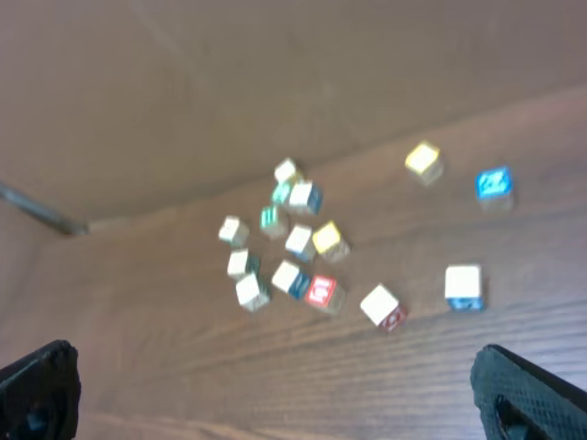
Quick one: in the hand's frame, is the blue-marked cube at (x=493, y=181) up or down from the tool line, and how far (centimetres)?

Go 6.1cm down.

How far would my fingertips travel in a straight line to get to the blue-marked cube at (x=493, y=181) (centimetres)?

About 37.7cm straight-line.

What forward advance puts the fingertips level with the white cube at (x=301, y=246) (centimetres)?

36.4cm.

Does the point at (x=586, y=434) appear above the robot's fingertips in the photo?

No.

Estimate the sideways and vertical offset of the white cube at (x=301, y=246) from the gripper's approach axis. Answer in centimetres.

Move 1.8cm right and 16.7cm down.

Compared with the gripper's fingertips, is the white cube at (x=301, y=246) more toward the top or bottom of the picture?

The white cube at (x=301, y=246) is closer to the top edge than the gripper's fingertips.

